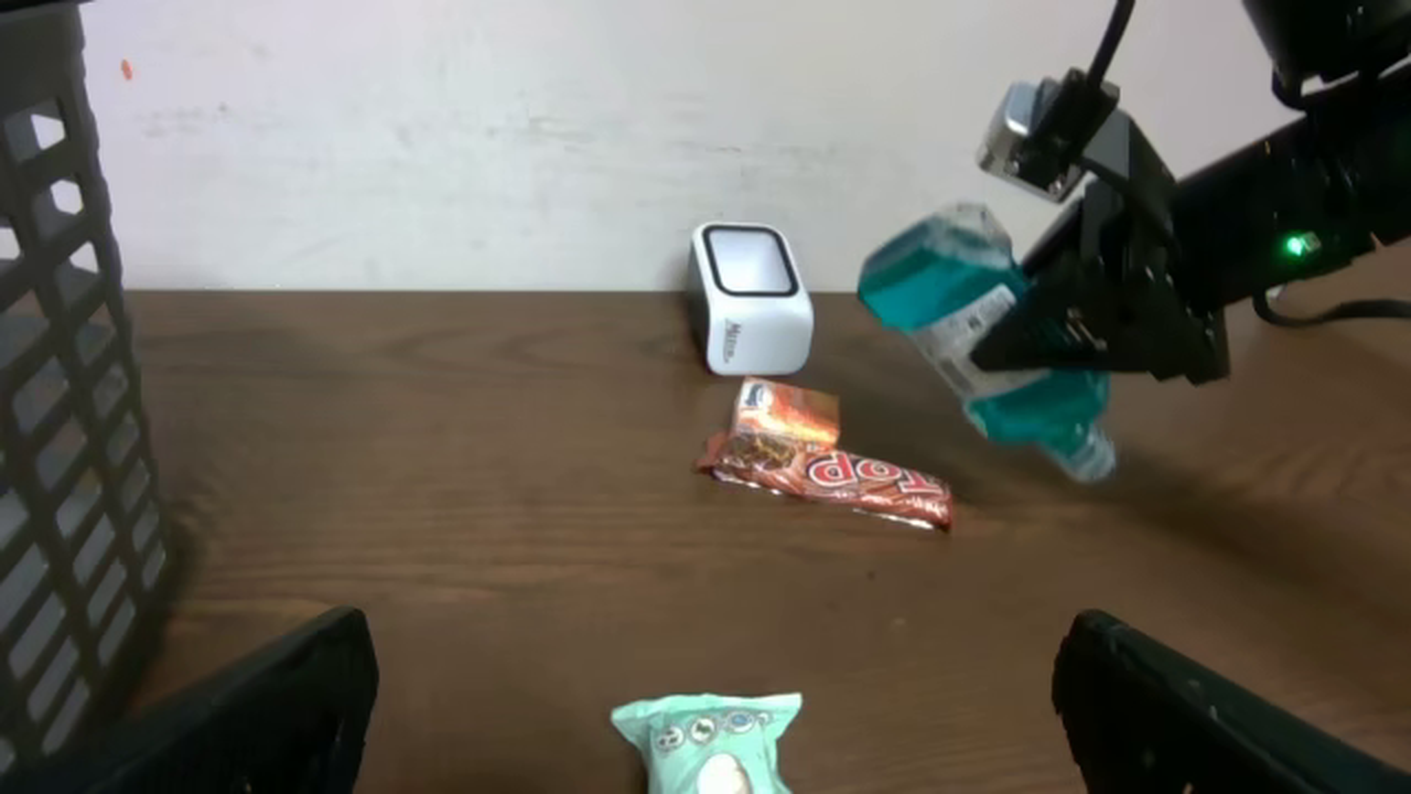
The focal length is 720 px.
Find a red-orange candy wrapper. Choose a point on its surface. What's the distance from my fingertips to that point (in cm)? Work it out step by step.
Where the fingertips would meet: at (703, 651), depth ≈ 9.5 cm
Red-orange candy wrapper: at (781, 464), depth ≈ 48.3 cm
Ahead = object depth - fingertip depth = 48.3 - 9.5 = 38.8 cm
Right of the fingertips ≈ 4.9 cm
Down from the fingertips ≈ 1.1 cm
Distance = sqrt(ahead^2 + right^2 + down^2) = sqrt(38.8^2 + 4.9^2 + 1.1^2) = 39.1 cm
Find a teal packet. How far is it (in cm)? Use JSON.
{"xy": [702, 737], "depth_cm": 30.2}
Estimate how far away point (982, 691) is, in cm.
37.4
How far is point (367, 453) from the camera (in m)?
0.453
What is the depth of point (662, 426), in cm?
51.9
